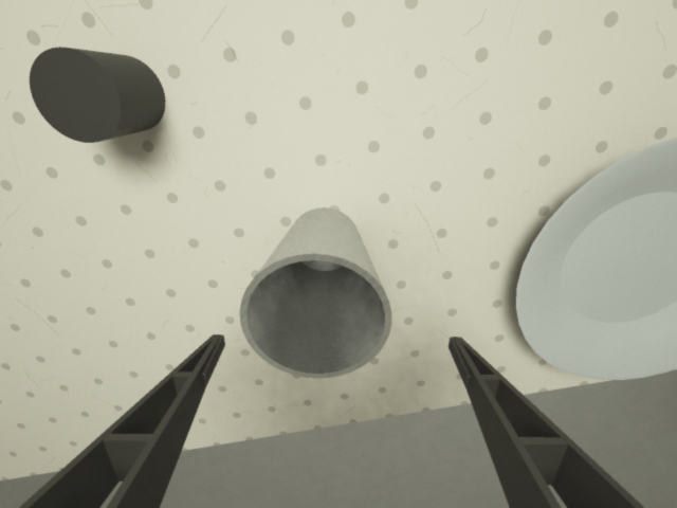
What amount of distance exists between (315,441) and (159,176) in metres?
1.71

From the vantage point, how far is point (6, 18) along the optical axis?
17.8cm

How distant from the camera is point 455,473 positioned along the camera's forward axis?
1740 millimetres

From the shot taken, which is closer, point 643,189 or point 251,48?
point 251,48

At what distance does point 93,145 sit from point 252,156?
3.64 inches

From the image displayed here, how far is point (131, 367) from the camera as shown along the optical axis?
0.28 m

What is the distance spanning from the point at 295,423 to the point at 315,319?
0.524 feet

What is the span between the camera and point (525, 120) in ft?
0.65

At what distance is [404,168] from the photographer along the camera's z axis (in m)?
0.21

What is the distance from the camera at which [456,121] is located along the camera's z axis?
0.20m

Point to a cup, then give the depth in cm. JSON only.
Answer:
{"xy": [317, 301], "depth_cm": 20.9}

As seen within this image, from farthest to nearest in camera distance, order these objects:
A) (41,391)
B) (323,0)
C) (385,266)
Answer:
1. (41,391)
2. (385,266)
3. (323,0)

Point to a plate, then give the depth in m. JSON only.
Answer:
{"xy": [608, 273], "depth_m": 0.234}

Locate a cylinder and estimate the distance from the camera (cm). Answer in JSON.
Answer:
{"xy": [95, 93], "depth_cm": 15.2}

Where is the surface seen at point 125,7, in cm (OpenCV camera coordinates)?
(-10.7, -12.3, 17.5)

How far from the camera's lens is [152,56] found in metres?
0.18

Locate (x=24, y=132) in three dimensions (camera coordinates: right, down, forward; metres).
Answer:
(-0.181, -0.070, 0.202)

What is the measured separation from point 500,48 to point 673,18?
8.4cm

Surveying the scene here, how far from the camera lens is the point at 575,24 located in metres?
0.18
